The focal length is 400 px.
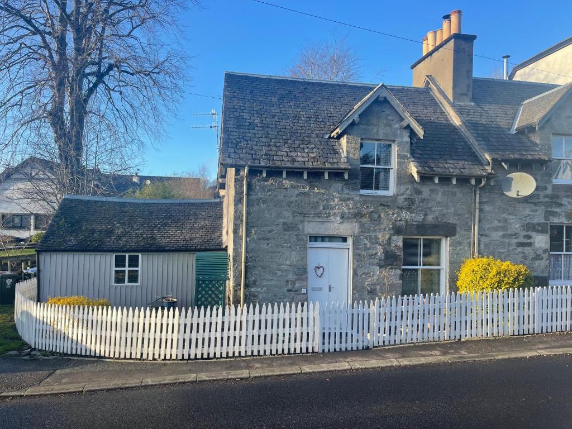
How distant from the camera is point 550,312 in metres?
9.56

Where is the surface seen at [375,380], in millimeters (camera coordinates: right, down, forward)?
(1578, 2915, 6965)

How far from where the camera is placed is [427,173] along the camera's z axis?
10.7m

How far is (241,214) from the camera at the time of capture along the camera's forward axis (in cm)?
1025

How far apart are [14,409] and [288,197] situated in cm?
698

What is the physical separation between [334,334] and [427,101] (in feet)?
31.2

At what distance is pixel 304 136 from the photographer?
37.8 feet

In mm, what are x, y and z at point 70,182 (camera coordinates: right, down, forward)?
(-11405, -1667, 20906)

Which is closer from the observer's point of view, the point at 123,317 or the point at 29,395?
the point at 29,395

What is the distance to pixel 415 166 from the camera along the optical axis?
10.8 m

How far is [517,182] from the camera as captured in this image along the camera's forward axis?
11188mm

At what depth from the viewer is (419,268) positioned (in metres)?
11.1

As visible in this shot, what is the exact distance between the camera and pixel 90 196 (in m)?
16.1

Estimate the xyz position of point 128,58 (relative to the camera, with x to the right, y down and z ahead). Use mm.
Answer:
(-8586, -8525, 21609)

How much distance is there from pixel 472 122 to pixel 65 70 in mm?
20201

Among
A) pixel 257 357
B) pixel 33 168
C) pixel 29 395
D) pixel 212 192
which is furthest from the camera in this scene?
pixel 212 192

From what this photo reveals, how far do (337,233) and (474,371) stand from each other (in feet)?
14.9

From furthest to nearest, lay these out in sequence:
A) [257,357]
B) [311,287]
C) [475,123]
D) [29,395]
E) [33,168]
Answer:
1. [33,168]
2. [475,123]
3. [311,287]
4. [257,357]
5. [29,395]

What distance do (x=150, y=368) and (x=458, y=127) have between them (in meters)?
11.4

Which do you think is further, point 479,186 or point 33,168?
point 33,168

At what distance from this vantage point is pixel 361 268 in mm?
10602

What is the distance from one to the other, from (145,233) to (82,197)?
141 inches
